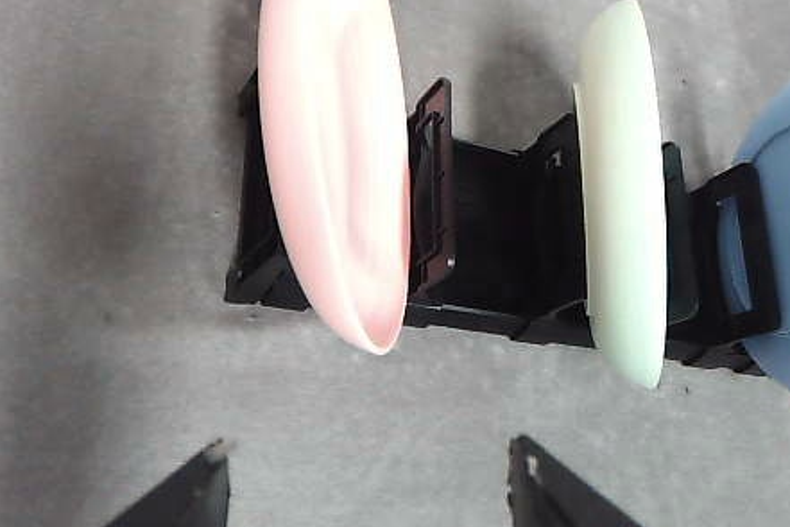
Approach-axis distance from fingertips to the black rack seen at (x=495, y=214), please. Answer: About 35.5 cm.
Align with the black rack seen at (x=495, y=214): left or right? Answer: Right.
Estimate how far the pink plate seen at (x=364, y=215) sits to the left or right of the gripper tips. Answer: Left by 0.5 cm.
The pink plate seen at (x=364, y=215) — how far ahead of the fingertips along the approach axis? Answer: About 26.4 cm.
